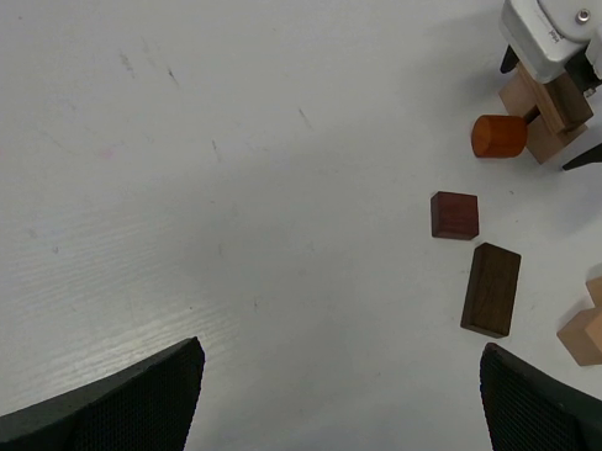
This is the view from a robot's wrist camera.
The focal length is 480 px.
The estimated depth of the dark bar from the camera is 12.7 inches.
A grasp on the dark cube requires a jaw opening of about 1.3 inches.
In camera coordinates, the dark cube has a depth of 12.9 inches.
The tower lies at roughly 13.3 inches from the camera.
